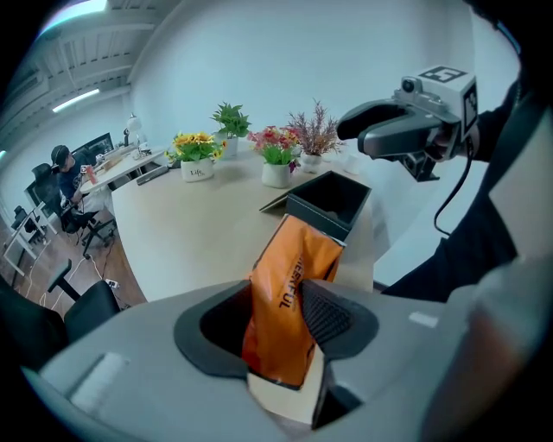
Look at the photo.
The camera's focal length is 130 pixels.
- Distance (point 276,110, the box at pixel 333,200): 839 mm
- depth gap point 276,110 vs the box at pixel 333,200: 395 mm
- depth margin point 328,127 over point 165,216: 128 mm
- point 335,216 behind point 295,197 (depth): 123 mm
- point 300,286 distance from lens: 98 mm
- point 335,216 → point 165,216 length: 479 mm
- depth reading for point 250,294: 94 mm
